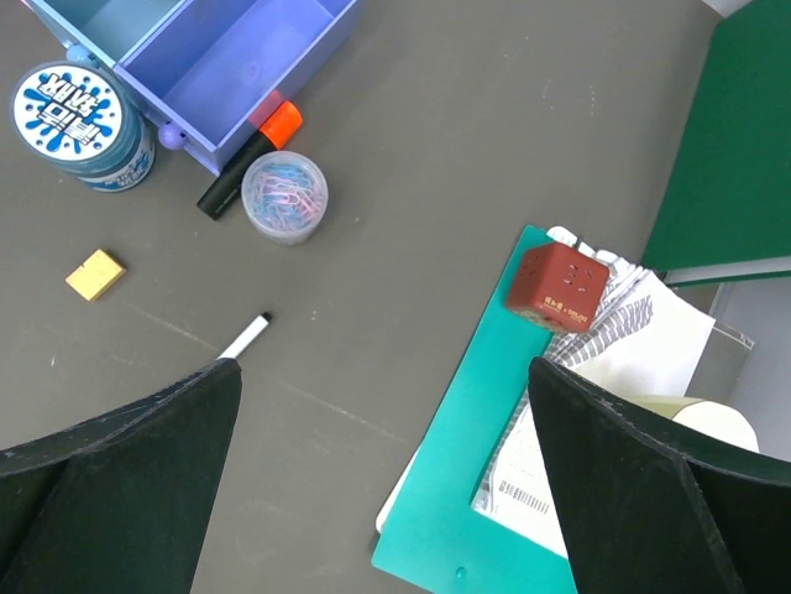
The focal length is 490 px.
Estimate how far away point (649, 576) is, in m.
0.080
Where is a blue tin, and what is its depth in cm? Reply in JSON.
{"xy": [72, 114], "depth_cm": 29.3}
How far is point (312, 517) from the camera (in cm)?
38.4
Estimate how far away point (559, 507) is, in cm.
12.2
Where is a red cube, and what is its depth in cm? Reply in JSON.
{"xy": [559, 285], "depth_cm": 37.5}
